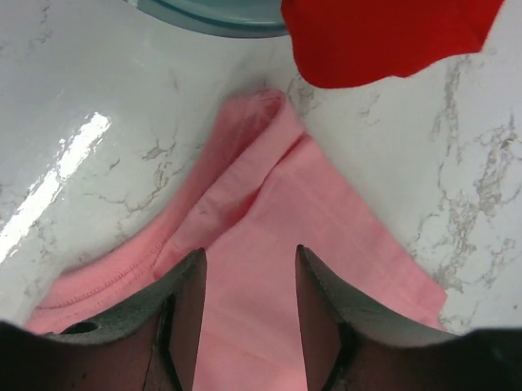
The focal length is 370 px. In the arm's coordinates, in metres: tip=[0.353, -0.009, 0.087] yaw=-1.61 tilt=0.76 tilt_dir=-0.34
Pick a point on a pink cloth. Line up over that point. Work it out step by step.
Pink cloth: at (263, 193)
Going straight down, the gripper lands at: (224, 232)
Gap right in the picture ≈ 0.022 m
Gap up in the picture ≈ 0.019 m
Picture right, in the arm's axes = (cos(yaw), sin(yaw)) = (cos(-1.61), sin(-1.61)) = (-0.039, -0.999)
Picture up, in the arm's axes = (-sin(yaw), cos(yaw)) = (0.999, -0.039)
Move = gap right · picture right + gap up · picture up = 0.022 · (-0.039, -0.999) + 0.019 · (0.999, -0.039) = (0.018, -0.023) m
New position = tip + move = (0.353, -0.009) + (0.018, -0.023) = (0.371, -0.032) m
Distance to move = √(0.018² + (-0.023)²) = 0.029 m
Lined up before moving (within 0.02 m)? 0.029 ≥ 0.02, so no
